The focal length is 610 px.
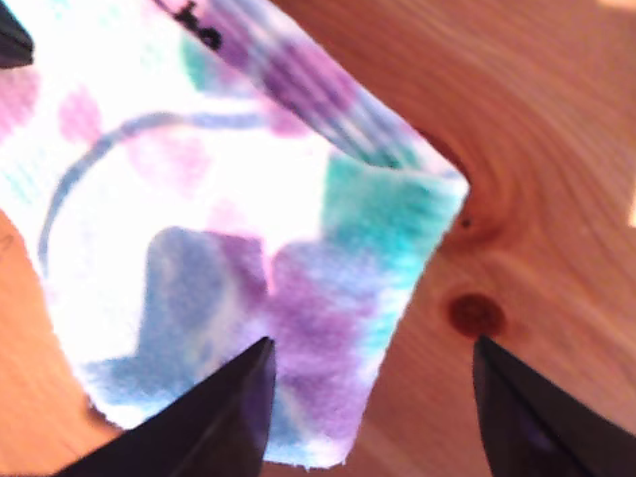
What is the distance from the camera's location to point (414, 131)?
0.15 m

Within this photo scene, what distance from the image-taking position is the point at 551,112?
0.459 feet

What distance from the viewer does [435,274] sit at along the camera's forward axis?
15.2cm

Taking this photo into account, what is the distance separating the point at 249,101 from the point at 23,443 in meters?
0.12

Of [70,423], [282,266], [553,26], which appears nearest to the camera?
[553,26]

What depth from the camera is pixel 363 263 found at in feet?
0.50

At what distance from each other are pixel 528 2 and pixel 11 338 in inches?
6.62

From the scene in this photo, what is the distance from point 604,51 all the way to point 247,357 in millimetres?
104

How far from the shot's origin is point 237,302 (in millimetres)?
164

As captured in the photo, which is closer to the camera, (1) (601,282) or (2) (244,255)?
(1) (601,282)

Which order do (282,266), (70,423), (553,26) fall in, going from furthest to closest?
1. (70,423)
2. (282,266)
3. (553,26)

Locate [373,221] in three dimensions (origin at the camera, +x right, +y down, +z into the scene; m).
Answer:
(0.014, -0.004, 0.150)

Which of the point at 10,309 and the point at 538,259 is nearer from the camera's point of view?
the point at 538,259

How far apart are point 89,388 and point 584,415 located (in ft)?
0.45

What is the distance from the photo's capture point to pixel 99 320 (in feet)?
0.57

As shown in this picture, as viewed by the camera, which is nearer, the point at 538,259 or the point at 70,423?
the point at 538,259

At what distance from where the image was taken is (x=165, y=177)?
0.16 m

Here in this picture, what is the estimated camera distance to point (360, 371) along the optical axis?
0.16m

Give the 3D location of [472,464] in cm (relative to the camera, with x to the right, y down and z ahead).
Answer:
(3.9, 5.7, 15.4)

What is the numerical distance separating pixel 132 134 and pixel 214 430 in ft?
0.32

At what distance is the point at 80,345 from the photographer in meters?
0.18

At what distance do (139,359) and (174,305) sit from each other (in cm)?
1.8

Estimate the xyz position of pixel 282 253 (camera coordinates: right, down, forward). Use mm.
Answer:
(-9, 4, 158)
